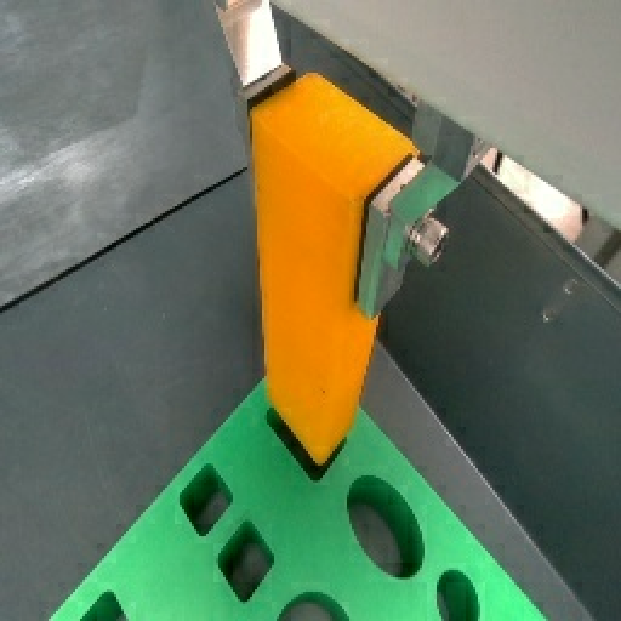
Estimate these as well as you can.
[request] The spot at pixel <277, 428> is how far from the camera (cm)?
[reply] 31.0 cm.
[request] Depth reading at the green slab at <292, 522> (cm)?
[reply] 24.2 cm.
[request] Compute the depth of the block at <316, 282> in camera coordinates. (Unit: cm)
[reply] 14.3 cm.
[request] Tell me how far into the scene the spot at pixel <86, 192> sits, measured from the camera. (Unit: cm)
[reply] 37.7 cm.
[request] Relative to the camera, is the spot at pixel <566, 517> farther off than the spot at pixel <600, 302>? Answer yes or no.
[reply] Yes.
[request] Measure the straight-line distance from the block at <316, 282> to the green slab at <292, 522>. (Unit: cm)
[reply] 14.9 cm.
[request] Next: the spot at pixel <520, 420> or the spot at pixel <265, 197>, which is closer to the camera?
[reply] The spot at pixel <265, 197>.
[request] Are the camera and the spot at pixel <47, 120> separated by more than 20 cm? Answer yes or no.
[reply] Yes.
